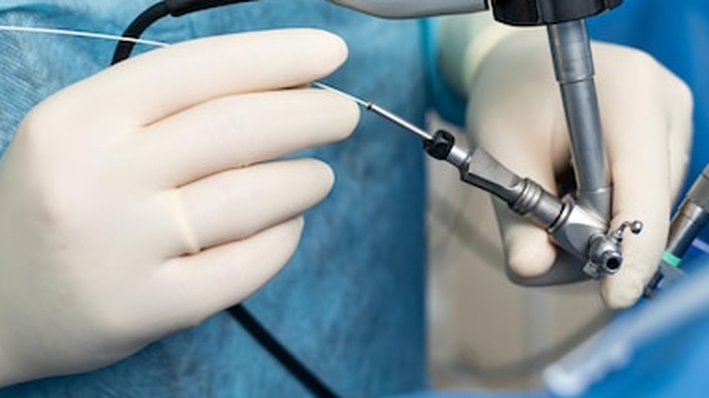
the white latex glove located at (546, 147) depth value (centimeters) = 49.4
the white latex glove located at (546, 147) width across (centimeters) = 10.3
